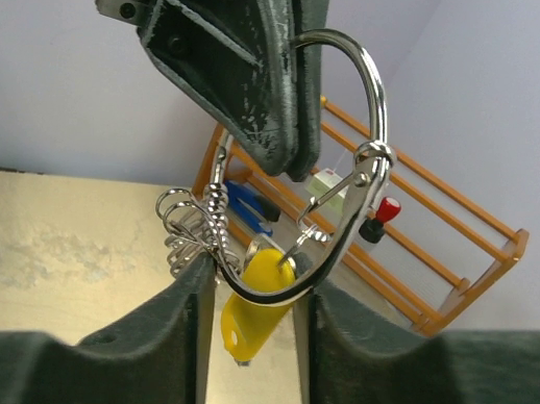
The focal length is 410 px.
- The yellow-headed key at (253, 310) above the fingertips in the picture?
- No
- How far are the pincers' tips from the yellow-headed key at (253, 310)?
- About 2 cm
